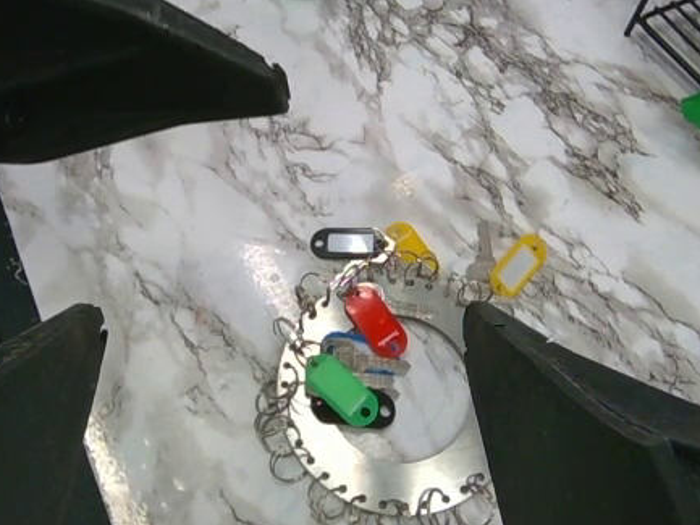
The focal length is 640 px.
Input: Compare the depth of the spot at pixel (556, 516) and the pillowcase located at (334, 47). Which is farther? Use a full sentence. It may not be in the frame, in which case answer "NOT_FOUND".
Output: NOT_FOUND
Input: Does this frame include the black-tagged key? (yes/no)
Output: Yes
